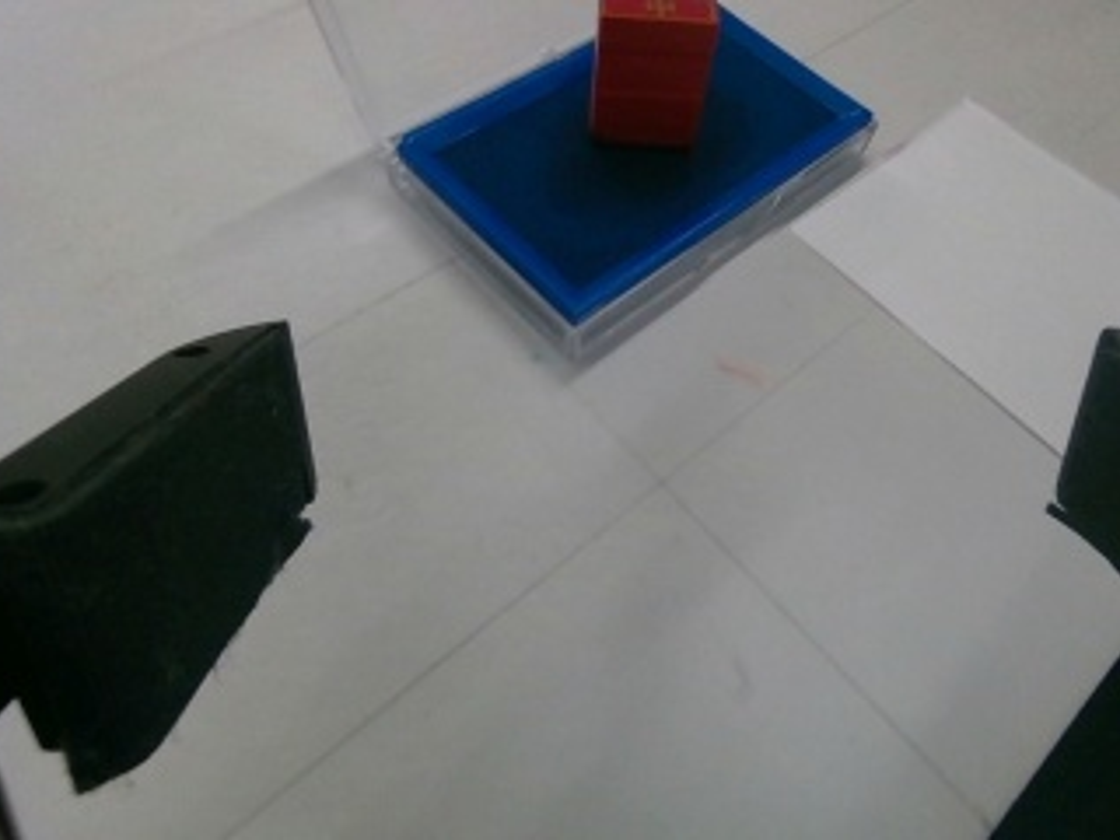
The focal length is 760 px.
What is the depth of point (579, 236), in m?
0.21
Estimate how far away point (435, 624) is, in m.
0.17
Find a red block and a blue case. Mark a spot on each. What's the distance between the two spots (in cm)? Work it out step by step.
Red block: at (652, 64), depth ≈ 21.2 cm
Blue case: at (593, 194), depth ≈ 22.3 cm
Gap in the image plane ≈ 3.8 cm
Depth gap = 22.3 - 21.2 = 1.1 cm
Total distance = √(gap in the image plane² + depth gap²) = √(3.8² + 1.1²) = 4.0 cm
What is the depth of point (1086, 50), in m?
0.31
